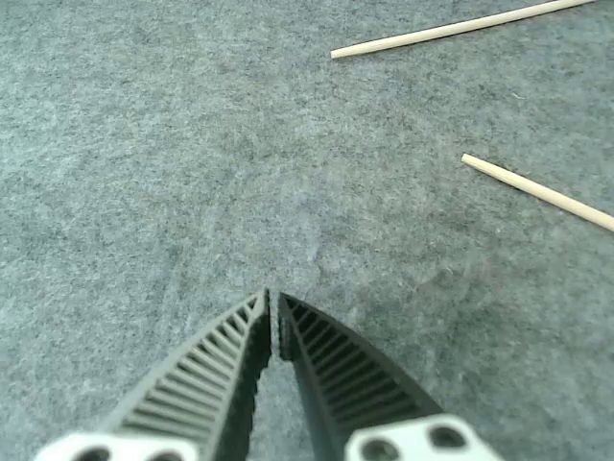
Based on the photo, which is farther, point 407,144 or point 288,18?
point 288,18

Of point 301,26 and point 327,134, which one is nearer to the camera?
point 327,134

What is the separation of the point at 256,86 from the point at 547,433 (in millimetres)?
213

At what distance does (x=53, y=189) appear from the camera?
21.0 centimetres

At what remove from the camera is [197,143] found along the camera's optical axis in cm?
22.5

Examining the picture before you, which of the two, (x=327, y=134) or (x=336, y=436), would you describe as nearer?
(x=336, y=436)

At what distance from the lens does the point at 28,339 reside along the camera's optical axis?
17.5 centimetres

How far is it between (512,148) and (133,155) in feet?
0.638

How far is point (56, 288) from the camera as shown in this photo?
186 mm

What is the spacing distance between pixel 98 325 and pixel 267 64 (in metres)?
0.168

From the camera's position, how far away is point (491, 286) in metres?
0.187

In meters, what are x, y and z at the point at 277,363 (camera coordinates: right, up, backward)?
(-0.010, -0.051, -0.167)

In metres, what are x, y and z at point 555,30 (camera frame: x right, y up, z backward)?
(0.158, 0.126, -0.273)

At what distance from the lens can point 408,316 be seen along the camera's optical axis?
0.593 feet

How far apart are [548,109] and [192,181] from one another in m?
0.196

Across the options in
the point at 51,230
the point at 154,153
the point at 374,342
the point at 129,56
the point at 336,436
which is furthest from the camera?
the point at 129,56

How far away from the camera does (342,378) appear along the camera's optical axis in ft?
0.318

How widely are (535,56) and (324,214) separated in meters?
0.171

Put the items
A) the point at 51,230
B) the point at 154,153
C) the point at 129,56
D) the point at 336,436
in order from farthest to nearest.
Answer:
the point at 129,56 > the point at 154,153 > the point at 51,230 > the point at 336,436

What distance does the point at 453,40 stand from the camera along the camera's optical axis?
0.876ft

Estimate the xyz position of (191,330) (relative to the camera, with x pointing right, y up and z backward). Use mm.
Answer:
(-46, -40, -177)

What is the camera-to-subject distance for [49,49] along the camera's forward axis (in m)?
0.260

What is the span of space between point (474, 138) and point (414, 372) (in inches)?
5.03
